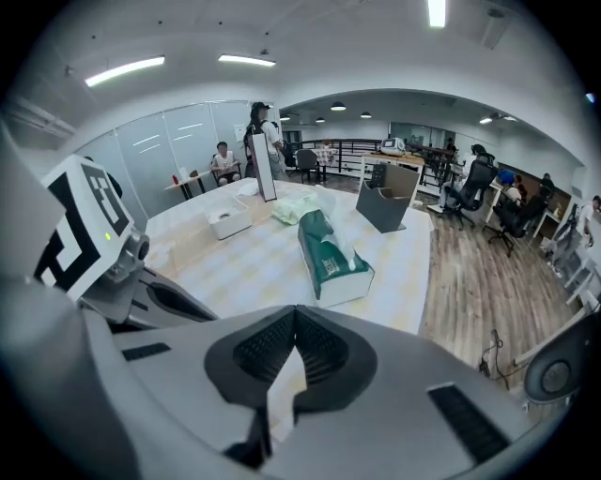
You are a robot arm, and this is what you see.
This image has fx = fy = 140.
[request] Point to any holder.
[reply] (231, 220)
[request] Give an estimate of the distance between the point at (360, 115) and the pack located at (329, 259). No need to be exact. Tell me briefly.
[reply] ~583 cm
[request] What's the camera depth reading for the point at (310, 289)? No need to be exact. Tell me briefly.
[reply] 24 cm.
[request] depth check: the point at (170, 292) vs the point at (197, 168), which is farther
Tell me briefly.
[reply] The point at (197, 168) is more distant.
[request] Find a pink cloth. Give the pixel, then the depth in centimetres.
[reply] I don't see any pink cloth in this image.
